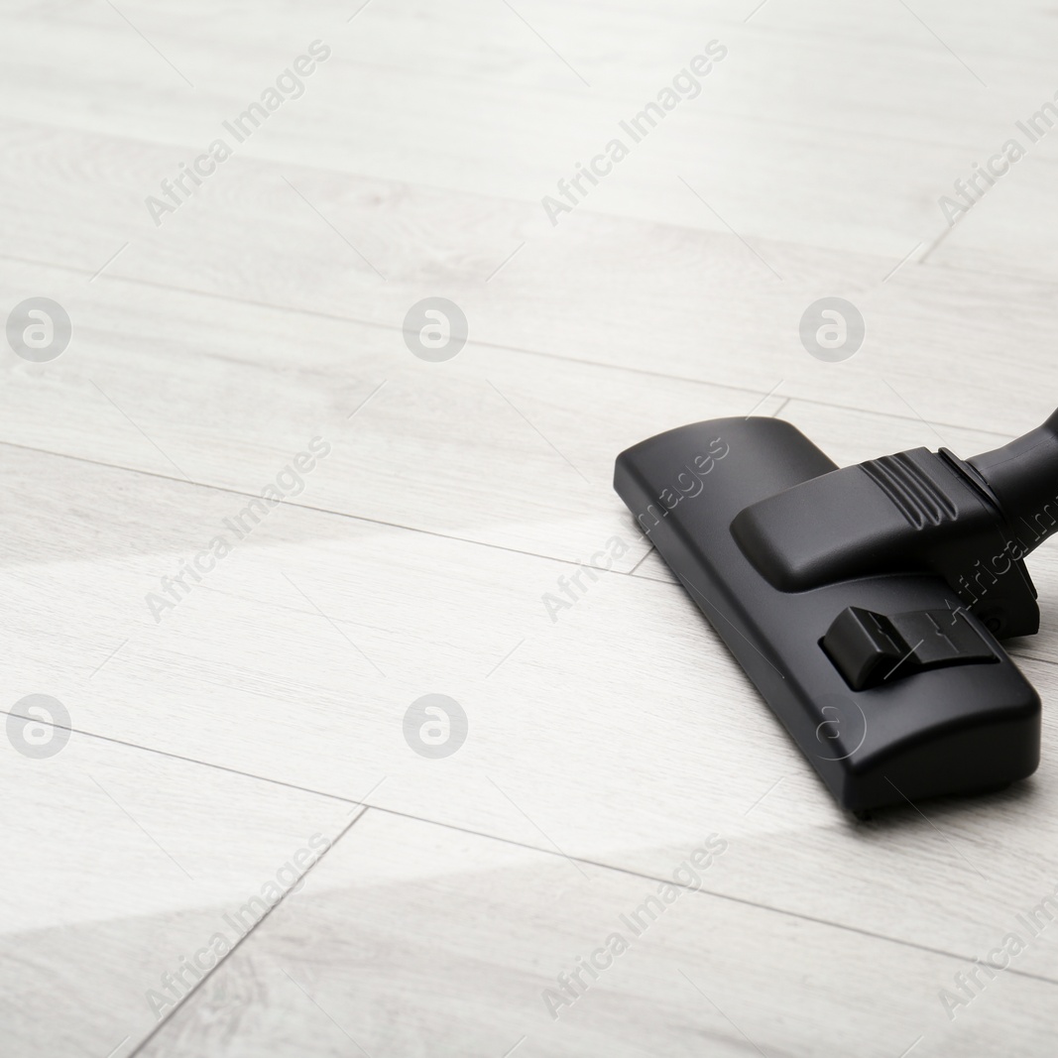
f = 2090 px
[request] distance from camera to the brush selector button? Round it.
[reply] approx. 37 inches
[request] distance from camera to the black plastic housing @ 793,626? Round it.
[reply] approx. 39 inches
[request] distance from camera to point 295,866? Round it.
[reply] approx. 36 inches
[request] distance from camera to point 56,389? Round it.
[reply] approx. 49 inches
[request] distance from camera to point 330,534? Round it.
[reply] approx. 44 inches
[request] distance from camera to point 201,662? Round it.
[reply] approx. 41 inches
[request] how far away is point 295,866 from the black plastic housing @ 793,626
Round it.
[reply] approx. 10 inches
